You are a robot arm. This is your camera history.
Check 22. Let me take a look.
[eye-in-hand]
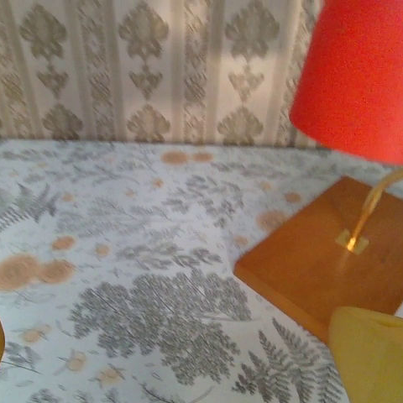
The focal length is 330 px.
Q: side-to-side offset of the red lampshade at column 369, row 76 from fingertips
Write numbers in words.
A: right eight centimetres
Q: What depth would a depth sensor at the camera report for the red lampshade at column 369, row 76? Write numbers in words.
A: thirteen centimetres
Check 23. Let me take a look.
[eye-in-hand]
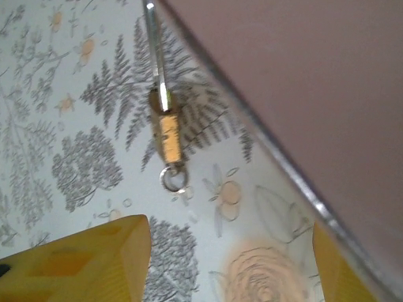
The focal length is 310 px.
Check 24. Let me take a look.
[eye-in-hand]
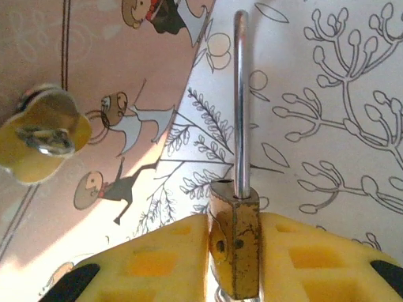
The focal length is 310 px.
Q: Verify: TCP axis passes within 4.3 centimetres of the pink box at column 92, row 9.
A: no
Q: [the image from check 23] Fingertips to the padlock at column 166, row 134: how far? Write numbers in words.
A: seven centimetres
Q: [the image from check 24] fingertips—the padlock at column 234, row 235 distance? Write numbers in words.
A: one centimetre
